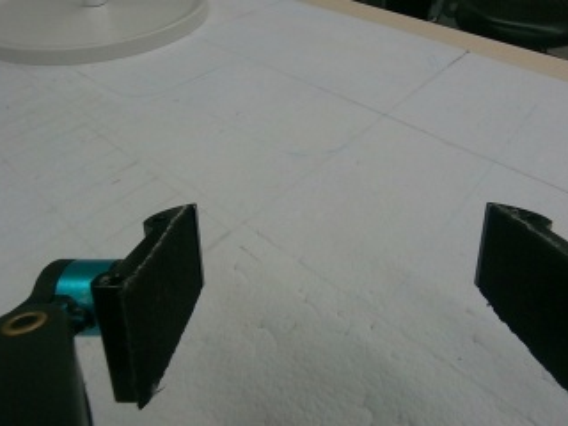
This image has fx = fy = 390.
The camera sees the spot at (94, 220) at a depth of 18.6 cm.
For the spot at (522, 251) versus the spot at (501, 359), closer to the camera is the spot at (522, 251).
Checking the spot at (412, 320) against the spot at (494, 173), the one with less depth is the spot at (412, 320).
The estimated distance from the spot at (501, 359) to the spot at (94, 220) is 18.1 cm.
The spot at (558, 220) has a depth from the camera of 17.7 cm.
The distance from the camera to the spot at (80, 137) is 23.4 cm.
